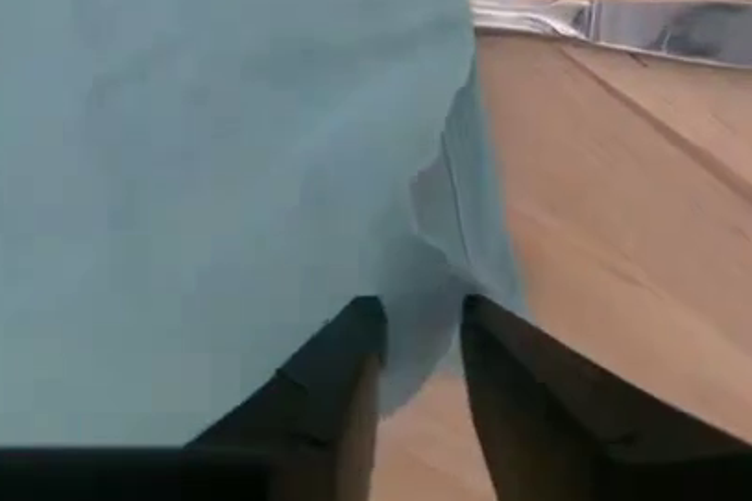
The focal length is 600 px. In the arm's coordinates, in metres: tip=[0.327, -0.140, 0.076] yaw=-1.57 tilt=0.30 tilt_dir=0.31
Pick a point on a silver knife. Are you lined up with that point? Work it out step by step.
Silver knife: at (721, 34)
Where the gripper would land: (419, 257)
Gap right in the image ~ 0.092 m
Gap up in the image ~ 0.069 m
Image right, in the arm's axes = (cos(yaw), sin(yaw)) = (cos(-1.57), sin(-1.57)) = (0.001, -1.000)
Image up, in the arm's axes = (-sin(yaw), cos(yaw)) = (1.000, 0.001)
Move = gap right * image right + gap up * image up = 0.092 * (0.001, -1.000) + 0.069 * (1.000, 0.001) = (0.069, -0.092) m
New position = tip + move = (0.327, -0.140) + (0.069, -0.092) = (0.396, -0.232) m
Distance to move = sqrt(0.069**2 + (-0.092)**2) = 0.115 m
Lined up (within 0.02 m)? 0.115 >= 0.02, so no
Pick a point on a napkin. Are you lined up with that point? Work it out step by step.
Napkin: at (126, 126)
Where the gripper would land: (419, 257)
Gap right in the image ~ -0.094 m
Gap up in the image ~ 0.041 m
Image right, in the arm's axes = (cos(yaw), sin(yaw)) = (cos(-1.57), sin(-1.57)) = (0.001, -1.000)
Image up, in the arm's axes = (-sin(yaw), cos(yaw)) = (1.000, 0.001)
Move = gap right * image right + gap up * image up = -0.094 * (0.001, -1.000) + 0.041 * (1.000, 0.001) = (0.041, 0.094) m
New position = tip + move = (0.327, -0.140) + (0.041, 0.094) = (0.368, -0.046) m
Distance to move = sqrt(0.041**2 + 0.094**2) = 0.103 m
Lined up (within 0.02 m)? 0.103 >= 0.02, so no
